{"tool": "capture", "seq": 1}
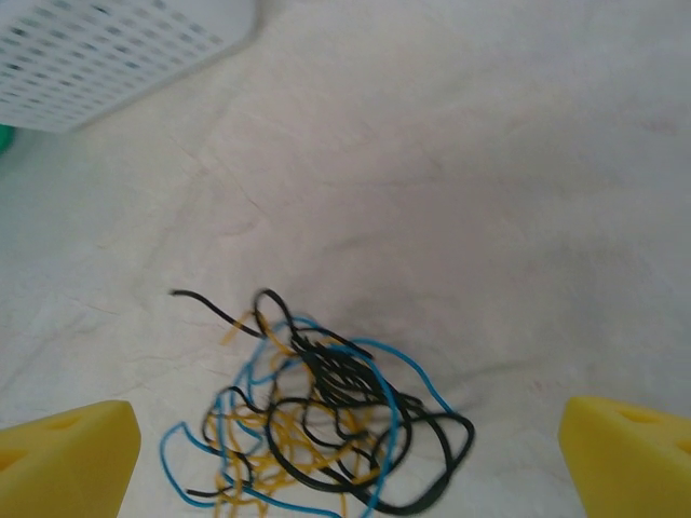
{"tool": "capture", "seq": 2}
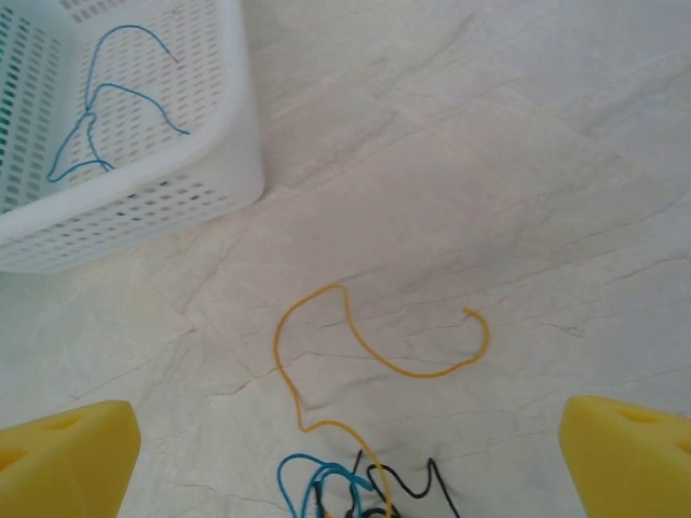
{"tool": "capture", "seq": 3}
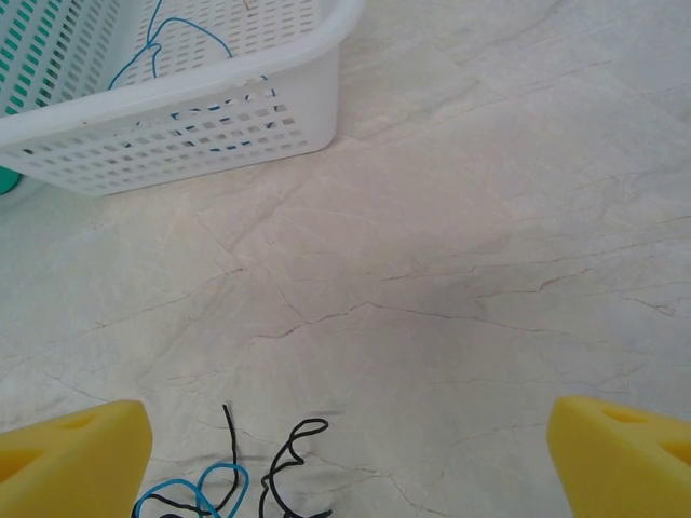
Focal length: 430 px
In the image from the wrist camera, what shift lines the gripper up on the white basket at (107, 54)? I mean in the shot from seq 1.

5.2 inches left / 2.8 inches up.

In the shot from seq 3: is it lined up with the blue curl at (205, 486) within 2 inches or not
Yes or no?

No.

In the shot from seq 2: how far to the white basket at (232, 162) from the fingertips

About 6.9 inches.

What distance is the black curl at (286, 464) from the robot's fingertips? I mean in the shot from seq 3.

About 5.2 inches.

